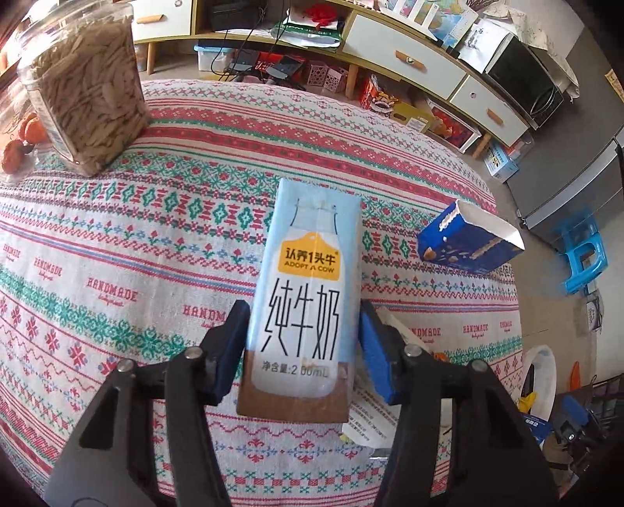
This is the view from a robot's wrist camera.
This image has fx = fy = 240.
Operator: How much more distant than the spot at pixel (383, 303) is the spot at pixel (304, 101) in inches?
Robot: 2.8
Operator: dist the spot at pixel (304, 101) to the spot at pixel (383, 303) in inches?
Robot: 8.4
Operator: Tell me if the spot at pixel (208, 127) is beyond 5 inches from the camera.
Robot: yes
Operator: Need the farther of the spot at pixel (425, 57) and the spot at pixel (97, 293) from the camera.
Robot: spot at pixel (425, 57)
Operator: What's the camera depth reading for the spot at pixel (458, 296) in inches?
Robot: 6.8
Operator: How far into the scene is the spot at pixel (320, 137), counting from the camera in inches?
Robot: 8.1
